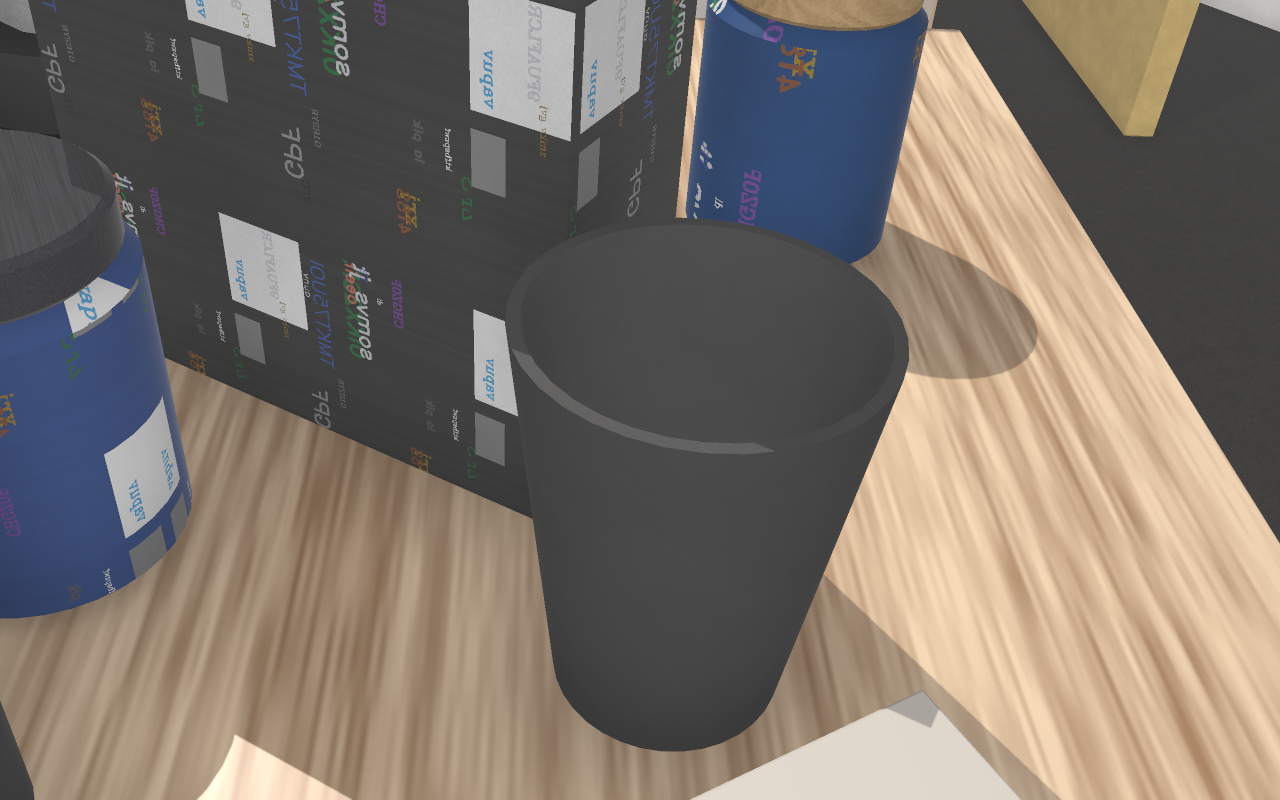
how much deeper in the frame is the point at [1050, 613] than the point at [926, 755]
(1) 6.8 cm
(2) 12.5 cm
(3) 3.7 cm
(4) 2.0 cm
2
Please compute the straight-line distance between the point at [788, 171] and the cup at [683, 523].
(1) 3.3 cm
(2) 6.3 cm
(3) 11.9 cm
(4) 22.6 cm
4
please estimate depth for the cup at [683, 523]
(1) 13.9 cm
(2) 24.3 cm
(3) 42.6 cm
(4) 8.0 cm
2
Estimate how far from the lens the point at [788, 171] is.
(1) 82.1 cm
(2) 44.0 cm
2
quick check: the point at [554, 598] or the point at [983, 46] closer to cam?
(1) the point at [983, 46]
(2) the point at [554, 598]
2
